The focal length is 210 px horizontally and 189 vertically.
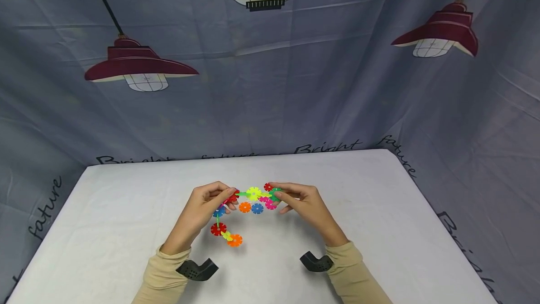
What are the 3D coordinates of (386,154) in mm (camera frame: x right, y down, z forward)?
(388, 10, 729)

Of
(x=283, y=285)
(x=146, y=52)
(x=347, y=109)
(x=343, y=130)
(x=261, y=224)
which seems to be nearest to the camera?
(x=146, y=52)

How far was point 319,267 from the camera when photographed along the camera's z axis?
0.402 meters

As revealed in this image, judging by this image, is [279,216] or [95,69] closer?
[95,69]

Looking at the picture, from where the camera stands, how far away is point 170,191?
1.962ft

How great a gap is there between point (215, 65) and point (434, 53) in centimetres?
50.0

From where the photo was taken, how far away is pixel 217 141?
1.996 feet

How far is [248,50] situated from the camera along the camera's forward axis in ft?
1.306

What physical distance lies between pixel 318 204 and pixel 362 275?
0.145 m

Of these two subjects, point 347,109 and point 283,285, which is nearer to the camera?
point 283,285

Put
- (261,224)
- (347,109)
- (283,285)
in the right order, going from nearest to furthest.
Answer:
1. (283,285)
2. (261,224)
3. (347,109)

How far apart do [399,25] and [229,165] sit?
56.7cm

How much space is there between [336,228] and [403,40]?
45.6 centimetres

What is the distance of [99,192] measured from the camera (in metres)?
0.589

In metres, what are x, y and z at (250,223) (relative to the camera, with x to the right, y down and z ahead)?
(-0.051, 0.205, 0.551)

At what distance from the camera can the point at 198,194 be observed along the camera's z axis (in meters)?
0.403

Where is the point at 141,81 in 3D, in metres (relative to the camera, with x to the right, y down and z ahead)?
(-0.253, -0.155, 0.407)

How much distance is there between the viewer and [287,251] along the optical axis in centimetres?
50.7

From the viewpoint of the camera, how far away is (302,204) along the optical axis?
420mm

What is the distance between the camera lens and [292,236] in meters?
0.534

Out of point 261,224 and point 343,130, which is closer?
point 261,224

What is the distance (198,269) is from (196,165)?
372 mm

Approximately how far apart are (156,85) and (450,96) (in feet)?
2.081
